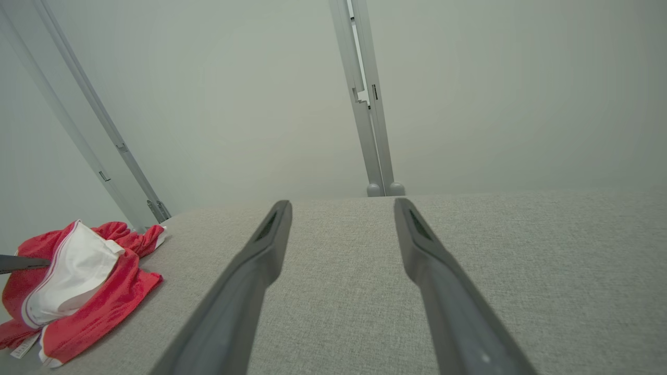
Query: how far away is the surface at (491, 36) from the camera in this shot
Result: about 19.1 inches
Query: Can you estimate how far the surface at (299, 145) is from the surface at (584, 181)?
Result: about 27.1 inches
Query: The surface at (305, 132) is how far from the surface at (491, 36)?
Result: about 18.7 inches
